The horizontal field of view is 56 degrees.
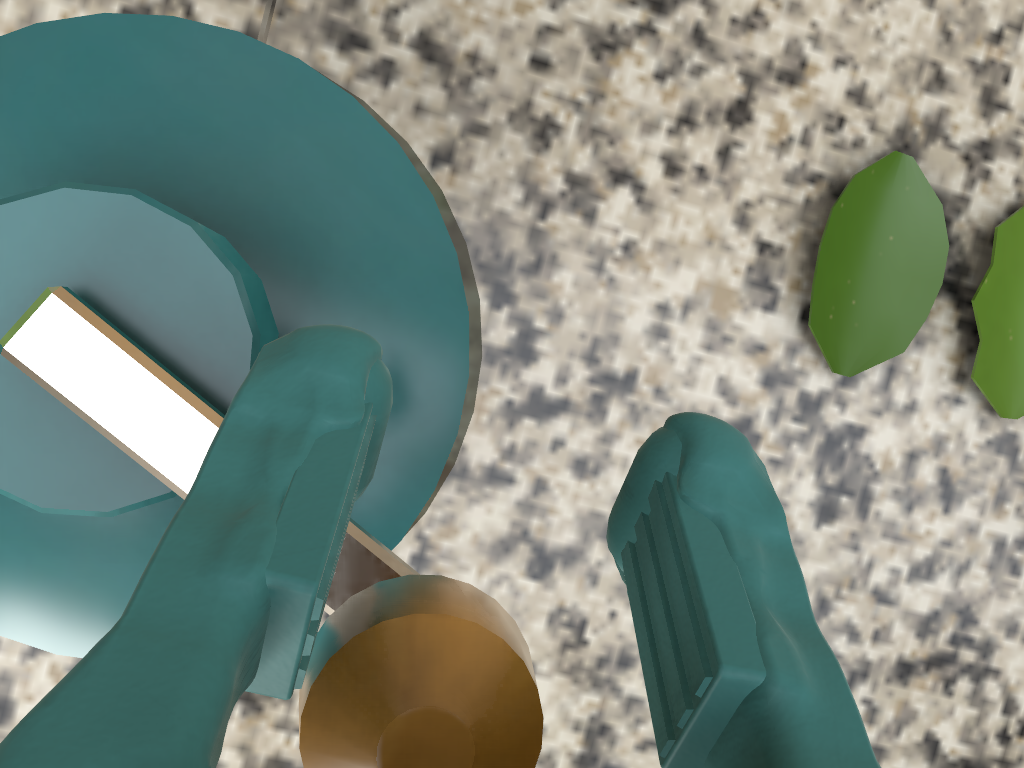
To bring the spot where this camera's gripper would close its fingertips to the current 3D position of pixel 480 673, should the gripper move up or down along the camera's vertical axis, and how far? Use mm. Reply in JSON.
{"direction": "down", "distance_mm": 22}

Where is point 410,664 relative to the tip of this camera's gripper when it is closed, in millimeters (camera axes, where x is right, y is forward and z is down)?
(-10, -24, 21)

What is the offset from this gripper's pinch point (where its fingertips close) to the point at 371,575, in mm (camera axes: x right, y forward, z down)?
(-19, 12, 19)

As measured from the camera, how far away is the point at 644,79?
341mm

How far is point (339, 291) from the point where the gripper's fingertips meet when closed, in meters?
0.059

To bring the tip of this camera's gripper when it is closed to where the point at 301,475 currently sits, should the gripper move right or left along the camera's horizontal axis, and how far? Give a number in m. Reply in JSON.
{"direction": "left", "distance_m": 0.020}

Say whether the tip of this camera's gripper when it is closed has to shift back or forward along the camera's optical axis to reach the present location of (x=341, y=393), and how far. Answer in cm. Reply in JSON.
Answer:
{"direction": "back", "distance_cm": 1.8}

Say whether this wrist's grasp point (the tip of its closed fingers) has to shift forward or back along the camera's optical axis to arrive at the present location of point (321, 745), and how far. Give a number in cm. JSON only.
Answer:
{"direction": "back", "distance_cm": 2.4}

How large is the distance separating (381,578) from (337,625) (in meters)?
0.029

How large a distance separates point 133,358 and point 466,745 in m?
0.069

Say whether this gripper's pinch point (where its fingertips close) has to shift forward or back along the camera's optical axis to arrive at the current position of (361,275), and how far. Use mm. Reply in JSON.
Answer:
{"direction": "forward", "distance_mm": 46}

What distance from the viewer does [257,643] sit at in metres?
0.085

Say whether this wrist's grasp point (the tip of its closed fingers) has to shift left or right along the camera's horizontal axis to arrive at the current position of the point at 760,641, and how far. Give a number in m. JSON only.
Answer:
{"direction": "right", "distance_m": 0.025}

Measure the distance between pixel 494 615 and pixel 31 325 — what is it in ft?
0.239

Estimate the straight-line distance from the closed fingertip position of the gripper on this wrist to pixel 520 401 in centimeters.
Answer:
21.9

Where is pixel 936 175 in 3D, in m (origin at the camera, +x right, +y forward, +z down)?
(0.159, 0.358, -0.078)

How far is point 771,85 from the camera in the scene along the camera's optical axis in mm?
347

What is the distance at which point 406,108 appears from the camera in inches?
12.98

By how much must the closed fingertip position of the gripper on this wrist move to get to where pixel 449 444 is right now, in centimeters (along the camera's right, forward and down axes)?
(-1.1, 5.6, 0.3)

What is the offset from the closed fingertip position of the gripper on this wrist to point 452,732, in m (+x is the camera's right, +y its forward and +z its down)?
(-0.005, -0.026, 0.027)
